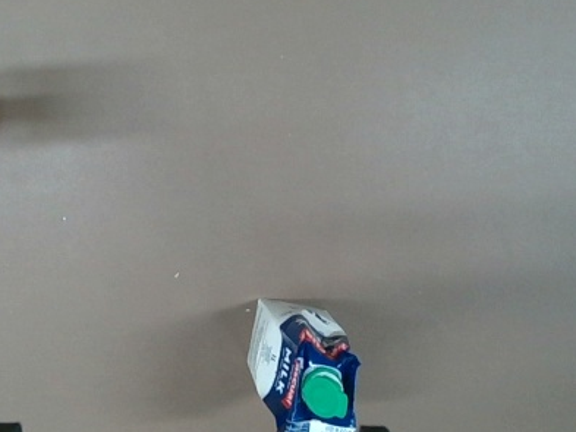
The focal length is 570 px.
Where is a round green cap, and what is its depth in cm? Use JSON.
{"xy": [324, 396], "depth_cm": 40.7}
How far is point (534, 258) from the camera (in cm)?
60.9
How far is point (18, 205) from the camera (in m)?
0.58
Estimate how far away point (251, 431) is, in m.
0.62
